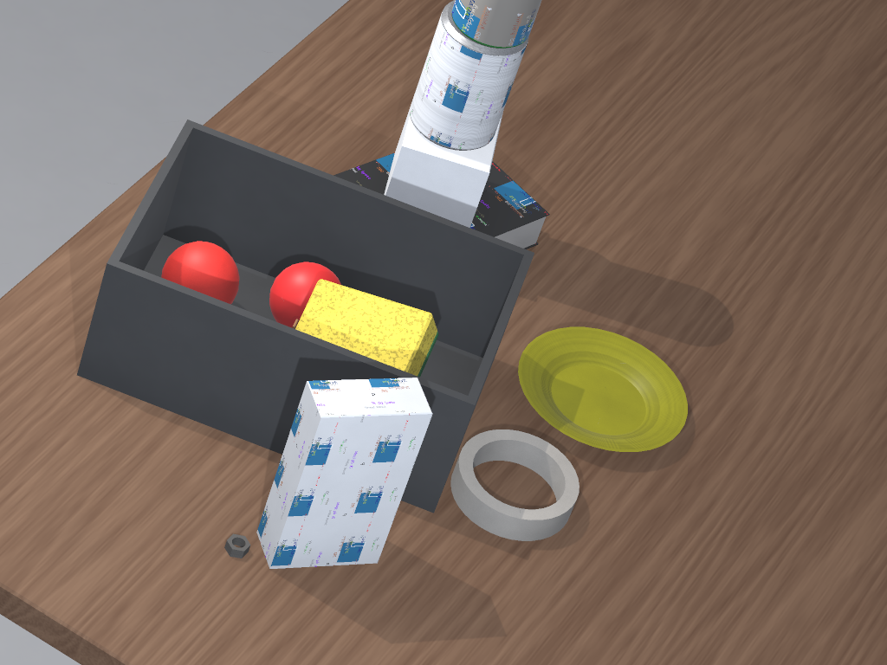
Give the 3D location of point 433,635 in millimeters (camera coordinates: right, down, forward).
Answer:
(-7, 228, 2484)

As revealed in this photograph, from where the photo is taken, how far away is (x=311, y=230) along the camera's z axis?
8.827ft

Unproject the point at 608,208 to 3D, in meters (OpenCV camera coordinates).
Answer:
(0.146, -0.110, 2.922)

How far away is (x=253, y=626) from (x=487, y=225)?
1.659 ft

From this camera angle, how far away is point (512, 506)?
257.4 centimetres

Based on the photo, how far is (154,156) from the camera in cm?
385.0

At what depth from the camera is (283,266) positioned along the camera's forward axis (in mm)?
2720

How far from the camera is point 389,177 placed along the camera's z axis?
9.168ft

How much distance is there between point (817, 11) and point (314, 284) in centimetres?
80.5

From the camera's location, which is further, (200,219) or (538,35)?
(538,35)

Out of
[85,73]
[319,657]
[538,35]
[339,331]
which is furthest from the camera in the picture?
[85,73]

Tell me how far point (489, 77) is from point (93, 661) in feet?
1.975

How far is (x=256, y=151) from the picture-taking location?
2656mm

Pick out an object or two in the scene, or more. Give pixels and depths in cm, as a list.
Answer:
- can [462, 87]: 268.6 cm

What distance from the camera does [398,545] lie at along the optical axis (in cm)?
254.5

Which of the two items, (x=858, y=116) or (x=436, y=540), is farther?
(x=858, y=116)

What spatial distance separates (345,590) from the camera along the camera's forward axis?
249.5 cm

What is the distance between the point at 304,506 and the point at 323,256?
1.046 ft
